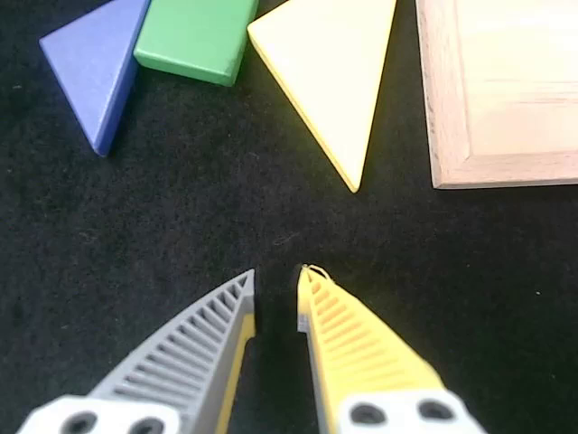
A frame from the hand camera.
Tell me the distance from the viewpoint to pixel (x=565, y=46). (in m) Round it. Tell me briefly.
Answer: Pixel (x=565, y=46) sits 0.14 meters from the camera.
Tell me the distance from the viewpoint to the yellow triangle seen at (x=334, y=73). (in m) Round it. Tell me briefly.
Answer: The yellow triangle seen at (x=334, y=73) sits 0.14 meters from the camera.
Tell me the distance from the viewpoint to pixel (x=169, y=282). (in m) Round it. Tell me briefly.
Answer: Pixel (x=169, y=282) sits 0.15 meters from the camera.
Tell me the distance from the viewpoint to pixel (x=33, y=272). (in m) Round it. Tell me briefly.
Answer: Pixel (x=33, y=272) sits 0.15 meters from the camera.
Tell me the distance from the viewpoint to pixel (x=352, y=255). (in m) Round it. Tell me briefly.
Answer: Pixel (x=352, y=255) sits 0.14 meters from the camera.
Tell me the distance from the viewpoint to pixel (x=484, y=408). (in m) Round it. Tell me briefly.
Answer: Pixel (x=484, y=408) sits 0.13 meters from the camera.
